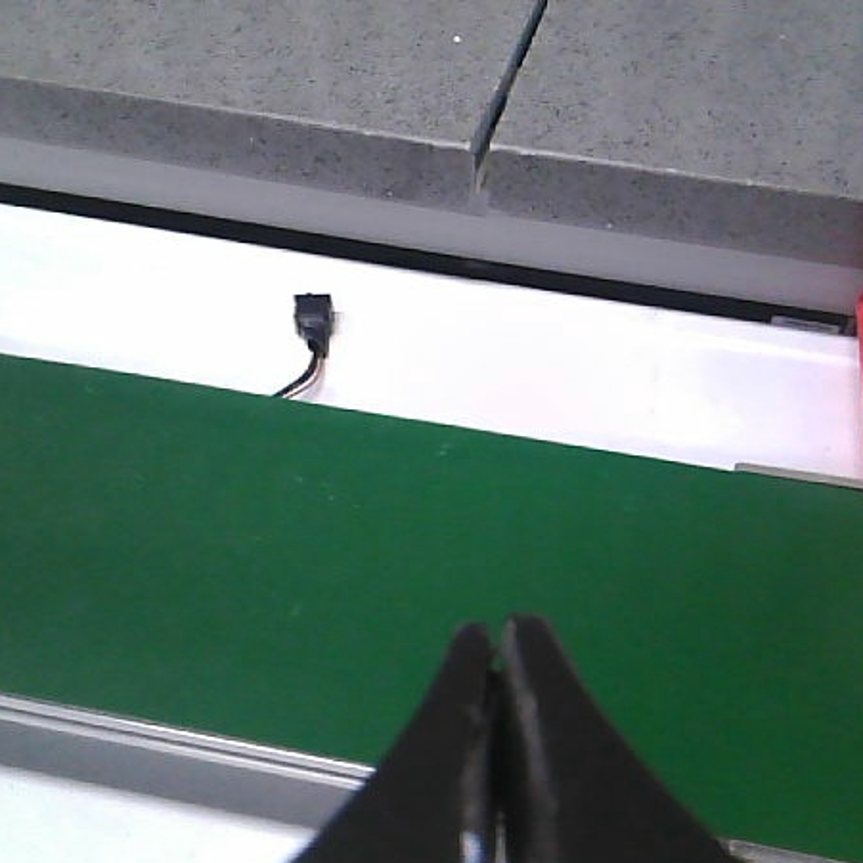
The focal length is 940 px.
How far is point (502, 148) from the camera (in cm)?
48.7
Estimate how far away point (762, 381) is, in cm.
51.2
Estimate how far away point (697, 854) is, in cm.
6.7
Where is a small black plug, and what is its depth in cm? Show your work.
Position in the image: (312, 307)
Opposite edges: (314, 295), (314, 353)
Apparent span = 353 - 295 = 58 px
Actual span ≈ 3.4 cm
Depth = focal length · actual span / apparent span = 940 · 3.4 / 58 = 55.1 cm
